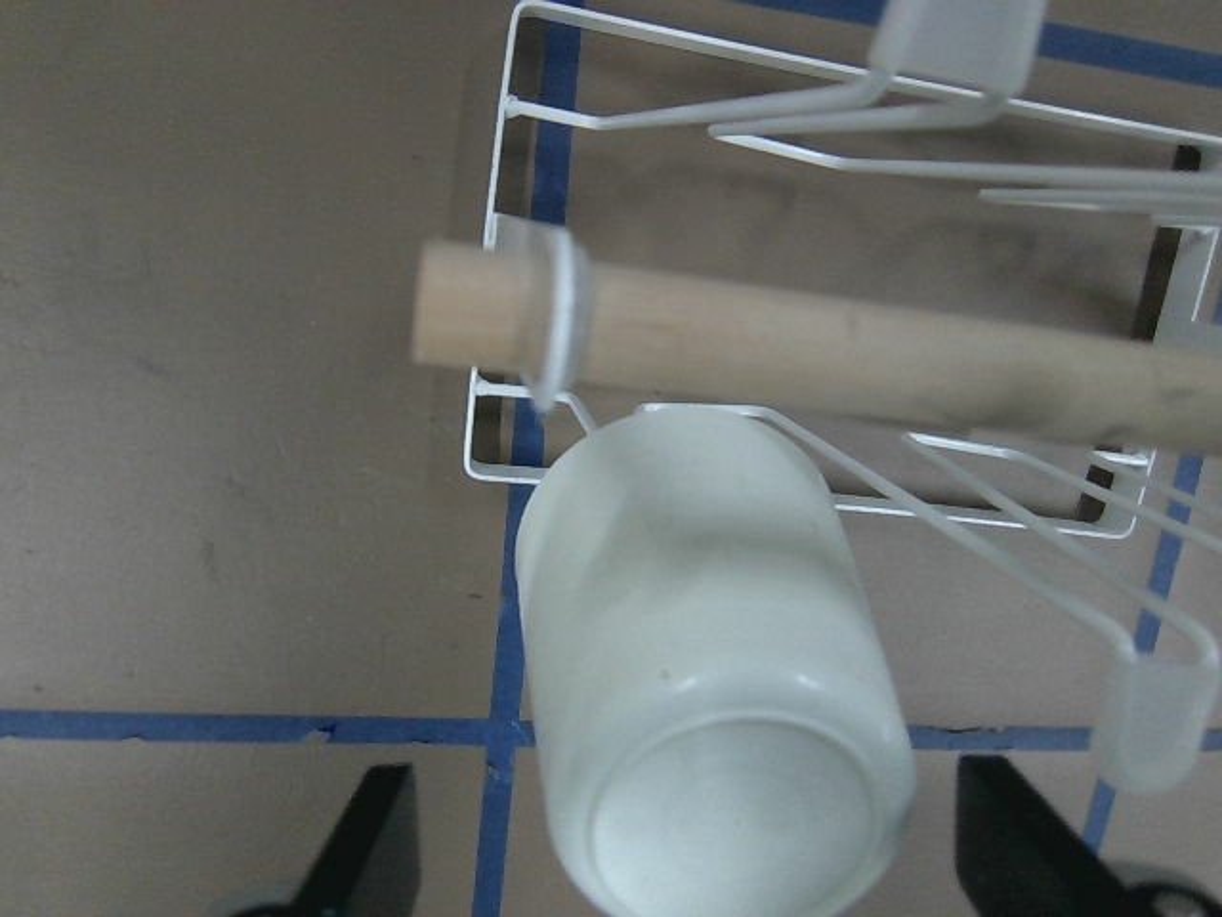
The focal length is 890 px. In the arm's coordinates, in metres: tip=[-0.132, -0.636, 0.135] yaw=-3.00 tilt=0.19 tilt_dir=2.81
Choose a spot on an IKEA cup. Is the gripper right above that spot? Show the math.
IKEA cup: pixel (722, 736)
Spot straight below the gripper: (680, 778)
Error right in the picture ≈ -0.001 m
Error up in the picture ≈ 0.024 m
Picture right, in the arm's axes = (cos(yaw), sin(yaw)) = (cos(-3.00), sin(-3.00)) = (-0.990, -0.141)
Picture up, in the arm's axes = (-sin(yaw), cos(yaw)) = (0.141, -0.990)
Move = error right · picture right + error up · picture up = -0.001 · (-0.990, -0.141) + 0.024 · (0.141, -0.990) = (0.004, -0.024) m
Goal = tip + move = (-0.132, -0.636) + (0.004, -0.024) = (-0.128, -0.660) m
Distance to move = √(0.004² + (-0.024)²) = 0.024 m
Lined up (within 0.02 m)? 0.024 ≥ 0.02, so no
